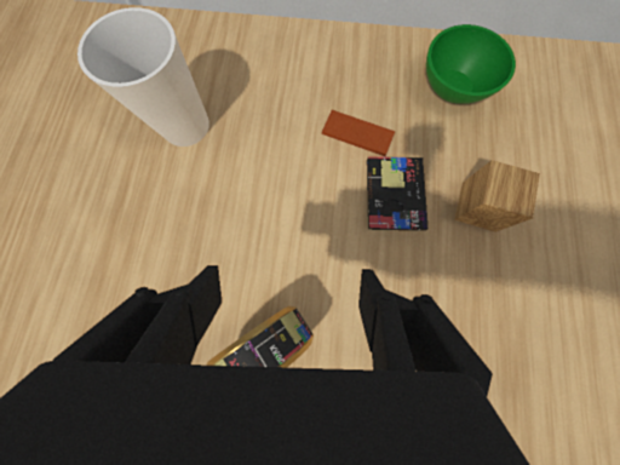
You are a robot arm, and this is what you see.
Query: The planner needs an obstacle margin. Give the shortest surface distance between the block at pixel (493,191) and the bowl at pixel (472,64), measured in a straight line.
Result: 8.0 centimeters
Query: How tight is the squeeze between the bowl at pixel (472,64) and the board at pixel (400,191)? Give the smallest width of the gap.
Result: 7.0 centimeters
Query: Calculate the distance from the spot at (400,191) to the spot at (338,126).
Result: 10.4 centimeters
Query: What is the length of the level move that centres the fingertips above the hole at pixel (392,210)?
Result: 12.7 centimeters
